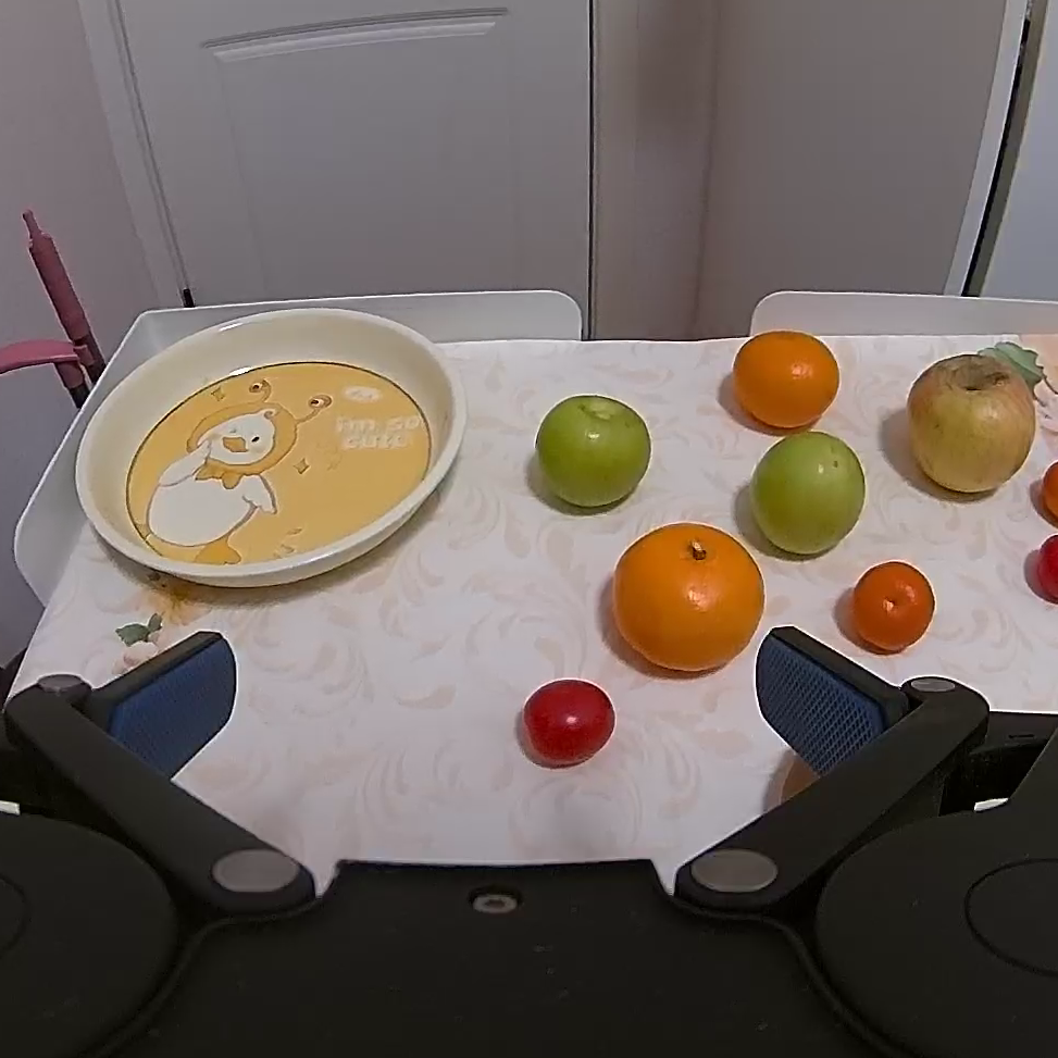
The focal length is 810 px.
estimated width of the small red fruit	35 mm.
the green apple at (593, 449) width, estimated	53 mm.
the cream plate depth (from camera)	464 mm.
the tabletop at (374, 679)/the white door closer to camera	The tabletop.
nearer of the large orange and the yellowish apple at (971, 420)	The large orange.
